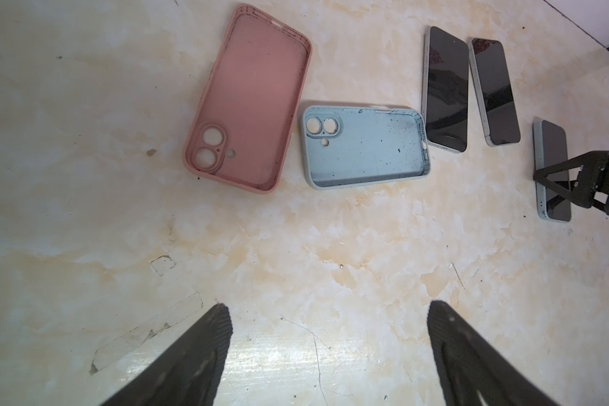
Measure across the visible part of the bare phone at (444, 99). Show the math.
Real size: about 14.8 cm
Edges: (443, 148), (446, 32)
Size in the image = sqrt((446 - 443)^2 + (148 - 32)^2) = 116 px
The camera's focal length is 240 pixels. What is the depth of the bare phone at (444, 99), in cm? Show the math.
Distance from the camera = focal length * real size / size in the image = 240 * 14.8 / 116 = 30.6 cm
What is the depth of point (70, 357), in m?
0.146
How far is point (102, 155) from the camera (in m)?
0.164
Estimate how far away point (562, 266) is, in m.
0.365
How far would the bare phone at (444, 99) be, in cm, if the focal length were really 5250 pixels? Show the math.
Distance from the camera = focal length * real size / size in the image = 5250 * 14.8 / 116 = 669.8 cm
